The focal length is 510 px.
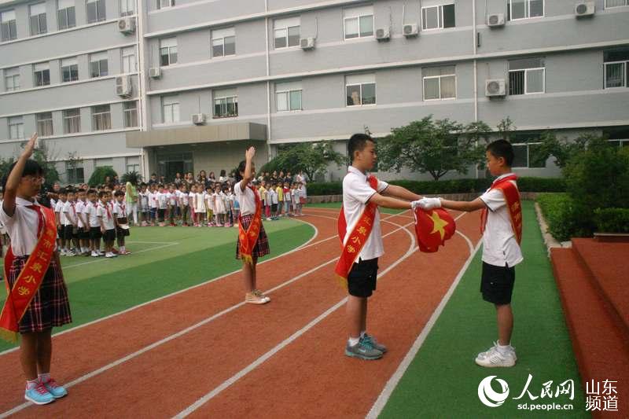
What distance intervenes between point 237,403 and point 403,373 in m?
1.37

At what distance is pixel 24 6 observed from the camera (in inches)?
1277

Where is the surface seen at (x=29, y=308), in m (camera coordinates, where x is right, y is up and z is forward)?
(-2.19, -0.76, 3.93)

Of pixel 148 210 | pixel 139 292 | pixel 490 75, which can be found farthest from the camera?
pixel 490 75

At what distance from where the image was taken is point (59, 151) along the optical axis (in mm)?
32656

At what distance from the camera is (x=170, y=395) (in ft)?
13.0

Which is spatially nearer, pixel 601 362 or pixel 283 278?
pixel 601 362

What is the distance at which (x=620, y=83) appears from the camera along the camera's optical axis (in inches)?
829

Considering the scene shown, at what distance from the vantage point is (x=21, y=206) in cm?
400

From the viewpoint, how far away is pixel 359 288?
14.8ft

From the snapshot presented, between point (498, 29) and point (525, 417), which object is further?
point (498, 29)

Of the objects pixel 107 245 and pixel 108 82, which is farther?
pixel 108 82

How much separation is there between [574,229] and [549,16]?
1607 cm

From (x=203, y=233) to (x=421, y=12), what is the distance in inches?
601

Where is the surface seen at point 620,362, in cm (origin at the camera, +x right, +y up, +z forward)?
(221, -110, 368)

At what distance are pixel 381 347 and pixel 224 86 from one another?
83.0 feet

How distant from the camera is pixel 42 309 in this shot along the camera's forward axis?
3.98m

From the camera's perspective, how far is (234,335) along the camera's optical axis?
17.8ft

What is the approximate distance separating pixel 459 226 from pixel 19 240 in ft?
38.7

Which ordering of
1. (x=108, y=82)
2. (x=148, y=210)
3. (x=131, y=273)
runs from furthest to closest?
(x=108, y=82) → (x=148, y=210) → (x=131, y=273)

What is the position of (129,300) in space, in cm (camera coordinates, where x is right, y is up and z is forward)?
(-261, -129, 721)

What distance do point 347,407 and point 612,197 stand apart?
770cm

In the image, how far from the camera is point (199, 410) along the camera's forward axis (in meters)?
3.69
